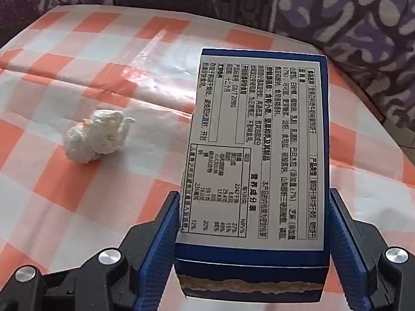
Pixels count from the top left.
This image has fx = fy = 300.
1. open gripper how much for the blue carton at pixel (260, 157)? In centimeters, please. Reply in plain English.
From the image, the width of the blue carton at pixel (260, 157) is estimated at 5.4 centimeters.
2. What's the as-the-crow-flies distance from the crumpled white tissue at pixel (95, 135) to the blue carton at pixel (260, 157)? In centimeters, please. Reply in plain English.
The straight-line distance between the crumpled white tissue at pixel (95, 135) and the blue carton at pixel (260, 157) is 17.0 centimeters.
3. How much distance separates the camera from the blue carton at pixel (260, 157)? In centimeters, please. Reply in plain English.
Relative to the camera, the blue carton at pixel (260, 157) sits at a depth of 11.1 centimeters.
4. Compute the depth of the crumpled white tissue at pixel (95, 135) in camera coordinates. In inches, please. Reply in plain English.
Looking through the camera, the crumpled white tissue at pixel (95, 135) is about 8.7 inches away.
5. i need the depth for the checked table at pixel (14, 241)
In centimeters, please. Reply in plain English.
In this image, the depth of the checked table at pixel (14, 241) is roughly 18.9 centimeters.
